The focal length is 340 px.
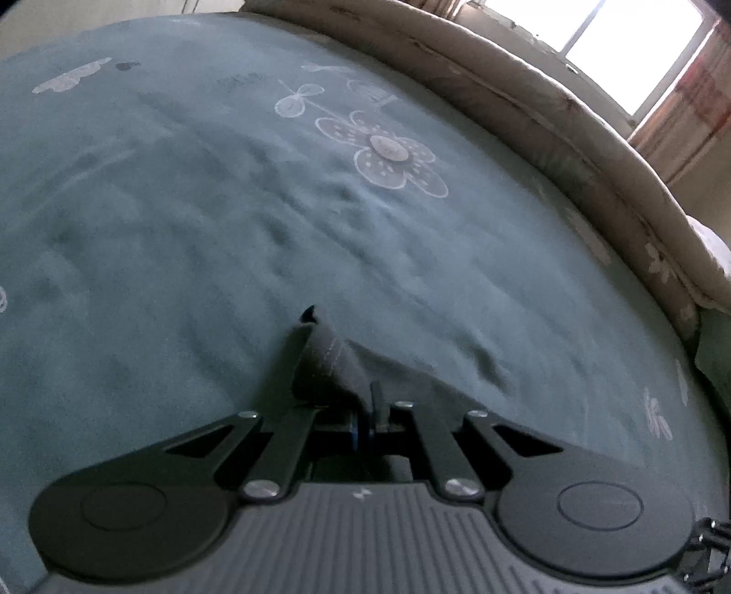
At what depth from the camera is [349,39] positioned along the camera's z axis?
68.9cm

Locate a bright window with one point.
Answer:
[608,41]

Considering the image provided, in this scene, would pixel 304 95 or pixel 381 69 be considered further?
pixel 381 69

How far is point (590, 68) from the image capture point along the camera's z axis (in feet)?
4.807

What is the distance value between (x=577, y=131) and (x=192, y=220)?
0.800 metres

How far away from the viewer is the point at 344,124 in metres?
0.377

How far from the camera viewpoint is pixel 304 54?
518 millimetres

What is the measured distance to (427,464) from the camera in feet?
0.229

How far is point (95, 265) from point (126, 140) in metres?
0.144

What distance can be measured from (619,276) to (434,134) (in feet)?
1.566

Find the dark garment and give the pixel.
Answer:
(333, 365)

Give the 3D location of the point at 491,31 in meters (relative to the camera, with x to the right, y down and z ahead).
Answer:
(0.872, -1.851, 1.595)

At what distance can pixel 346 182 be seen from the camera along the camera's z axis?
0.304 metres

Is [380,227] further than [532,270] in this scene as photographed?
No

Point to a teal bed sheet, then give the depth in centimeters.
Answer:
(228, 206), 23.1 centimeters

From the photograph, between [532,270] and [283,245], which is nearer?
[283,245]

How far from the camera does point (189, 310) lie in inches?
6.95

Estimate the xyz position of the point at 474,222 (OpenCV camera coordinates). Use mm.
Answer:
(131, -98, 369)

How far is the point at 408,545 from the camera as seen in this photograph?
0.152 feet

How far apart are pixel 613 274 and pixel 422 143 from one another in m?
0.462
